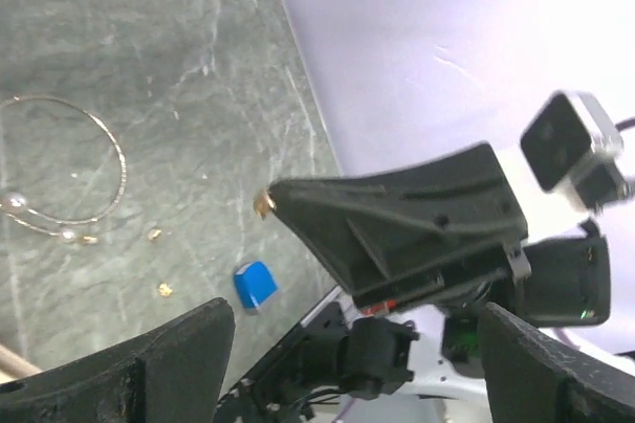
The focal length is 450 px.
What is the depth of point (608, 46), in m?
0.55
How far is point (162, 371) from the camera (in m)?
0.10
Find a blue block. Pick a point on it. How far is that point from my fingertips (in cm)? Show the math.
Where the fingertips would meet: pixel (353, 306), depth ≈ 14.9 cm
Blue block: pixel (254, 281), depth ≈ 50.0 cm
Ahead = object depth − fingertip depth = 50.0 − 14.9 = 35.1 cm
Right of the fingertips ≈ -12.4 cm
Down from the fingertips ≈ 1.4 cm
Straight-line distance = √(ahead² + right² + down²) = √(35.1² + (-12.4)² + 1.4²) = 37.3 cm
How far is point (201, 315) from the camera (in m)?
0.12
